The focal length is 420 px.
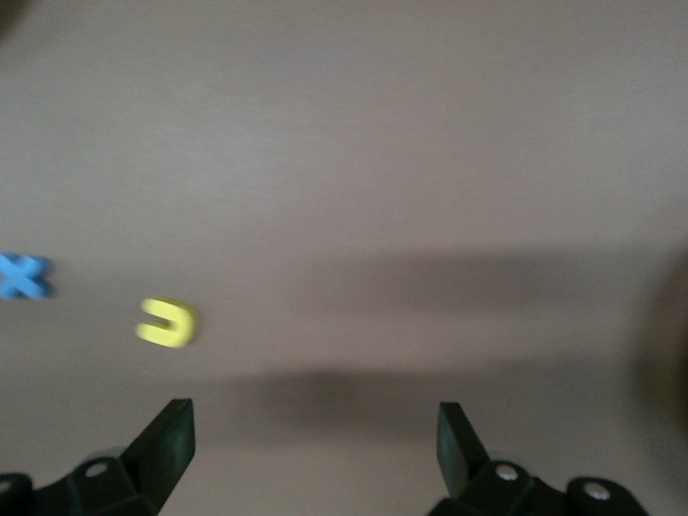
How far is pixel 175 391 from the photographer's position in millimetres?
230

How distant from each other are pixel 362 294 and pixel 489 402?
0.292 feet

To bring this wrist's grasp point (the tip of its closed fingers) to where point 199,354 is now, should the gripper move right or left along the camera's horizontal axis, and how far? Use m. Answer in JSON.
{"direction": "left", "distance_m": 0.070}

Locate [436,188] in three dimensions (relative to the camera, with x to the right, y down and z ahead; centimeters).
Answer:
(4.5, -3.6, 20.8)

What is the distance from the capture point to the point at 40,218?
0.731 feet

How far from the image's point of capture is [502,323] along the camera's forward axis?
0.214 m

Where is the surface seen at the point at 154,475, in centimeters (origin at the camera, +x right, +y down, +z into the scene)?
(-5.5, 6.2, 11.9)

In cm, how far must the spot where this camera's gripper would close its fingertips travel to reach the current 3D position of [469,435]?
6.3

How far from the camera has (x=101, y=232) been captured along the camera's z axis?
22.2 centimetres

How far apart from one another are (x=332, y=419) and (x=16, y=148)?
223mm

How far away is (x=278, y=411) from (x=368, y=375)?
53mm

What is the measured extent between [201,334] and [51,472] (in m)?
0.127

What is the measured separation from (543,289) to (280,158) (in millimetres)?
150

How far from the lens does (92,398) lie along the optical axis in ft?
0.766

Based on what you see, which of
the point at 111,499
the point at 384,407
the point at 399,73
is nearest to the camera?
the point at 111,499

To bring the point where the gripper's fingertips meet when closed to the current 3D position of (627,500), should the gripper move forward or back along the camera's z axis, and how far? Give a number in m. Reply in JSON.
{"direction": "back", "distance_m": 0.070}

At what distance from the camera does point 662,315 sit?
0.683 ft

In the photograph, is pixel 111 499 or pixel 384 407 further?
pixel 384 407

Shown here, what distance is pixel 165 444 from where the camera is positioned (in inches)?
4.95

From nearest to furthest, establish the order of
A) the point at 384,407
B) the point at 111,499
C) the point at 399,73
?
the point at 111,499
the point at 399,73
the point at 384,407

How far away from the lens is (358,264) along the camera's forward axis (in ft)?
0.706

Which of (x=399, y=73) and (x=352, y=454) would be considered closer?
(x=399, y=73)

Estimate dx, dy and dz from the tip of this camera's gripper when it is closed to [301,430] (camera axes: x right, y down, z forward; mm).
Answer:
(-14, 34, 64)

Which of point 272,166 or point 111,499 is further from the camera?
point 272,166

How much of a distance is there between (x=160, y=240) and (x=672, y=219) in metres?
0.260

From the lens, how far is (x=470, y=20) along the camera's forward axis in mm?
198

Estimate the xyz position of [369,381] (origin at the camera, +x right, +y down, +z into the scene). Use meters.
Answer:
(0.012, 0.065, 0.222)
